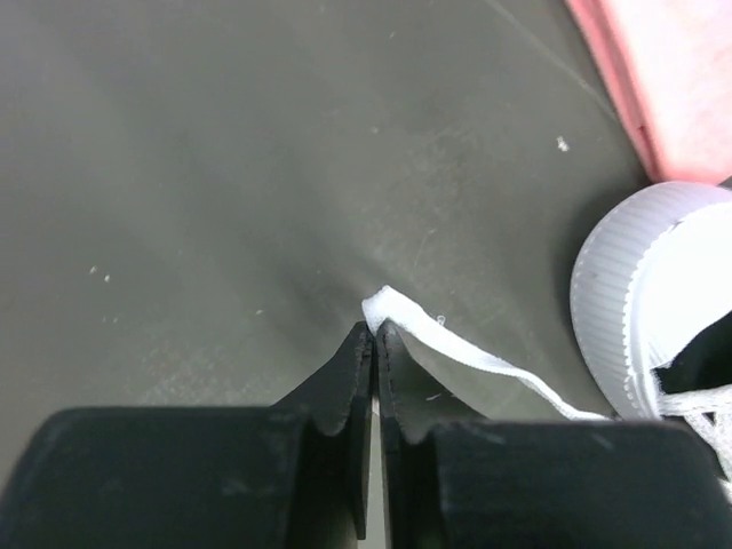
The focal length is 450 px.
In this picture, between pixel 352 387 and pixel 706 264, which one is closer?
pixel 352 387

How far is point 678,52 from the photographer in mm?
170

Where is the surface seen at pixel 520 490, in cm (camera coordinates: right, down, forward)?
(1.0, 1.5, 3.0)

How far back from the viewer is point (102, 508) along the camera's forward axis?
3.0cm

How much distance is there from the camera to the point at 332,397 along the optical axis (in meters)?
0.085

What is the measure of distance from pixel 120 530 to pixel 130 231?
14.7 cm

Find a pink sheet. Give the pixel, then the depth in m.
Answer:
(675, 69), 0.171 m

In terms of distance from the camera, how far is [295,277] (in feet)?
0.551

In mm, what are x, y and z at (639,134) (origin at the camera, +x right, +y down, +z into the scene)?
(108, -57, 179)

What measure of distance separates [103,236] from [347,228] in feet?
0.280

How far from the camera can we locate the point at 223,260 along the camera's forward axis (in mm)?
162

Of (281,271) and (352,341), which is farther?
(281,271)

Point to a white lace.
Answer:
(459, 349)

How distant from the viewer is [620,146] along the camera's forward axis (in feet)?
0.610

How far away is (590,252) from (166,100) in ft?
0.536

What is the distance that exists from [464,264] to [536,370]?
0.190 ft

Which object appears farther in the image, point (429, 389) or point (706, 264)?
point (706, 264)

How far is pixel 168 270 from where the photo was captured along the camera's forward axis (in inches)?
6.26

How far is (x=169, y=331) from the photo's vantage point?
0.531 feet
